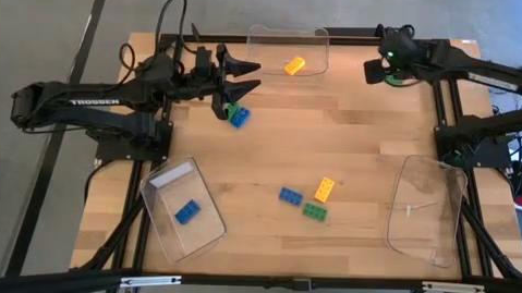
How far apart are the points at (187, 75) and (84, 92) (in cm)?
21.1
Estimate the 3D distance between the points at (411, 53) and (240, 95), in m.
0.397
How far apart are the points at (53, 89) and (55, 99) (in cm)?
2.1
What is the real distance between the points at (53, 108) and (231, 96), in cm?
36.5
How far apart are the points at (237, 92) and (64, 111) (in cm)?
40.0
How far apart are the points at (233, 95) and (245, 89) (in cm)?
2.9
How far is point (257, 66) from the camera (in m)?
0.768
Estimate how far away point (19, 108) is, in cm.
71.2
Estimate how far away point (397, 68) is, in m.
0.880
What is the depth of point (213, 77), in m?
0.729
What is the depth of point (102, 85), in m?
0.735
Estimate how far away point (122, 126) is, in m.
0.877
